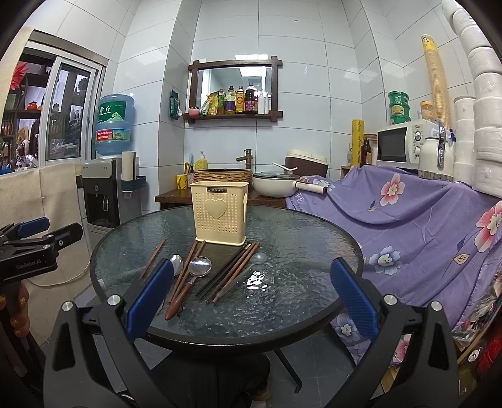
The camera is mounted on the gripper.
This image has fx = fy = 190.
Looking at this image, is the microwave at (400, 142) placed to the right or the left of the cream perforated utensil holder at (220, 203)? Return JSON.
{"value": "right"}
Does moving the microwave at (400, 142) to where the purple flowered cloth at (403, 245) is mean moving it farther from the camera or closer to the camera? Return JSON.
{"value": "closer"}
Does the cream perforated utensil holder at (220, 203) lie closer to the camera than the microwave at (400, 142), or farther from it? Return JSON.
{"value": "closer"}
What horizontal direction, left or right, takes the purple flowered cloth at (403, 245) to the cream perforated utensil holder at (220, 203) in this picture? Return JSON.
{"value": "left"}
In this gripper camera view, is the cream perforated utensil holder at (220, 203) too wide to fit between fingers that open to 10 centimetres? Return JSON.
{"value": true}
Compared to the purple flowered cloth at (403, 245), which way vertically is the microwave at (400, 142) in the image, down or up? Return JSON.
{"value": "up"}
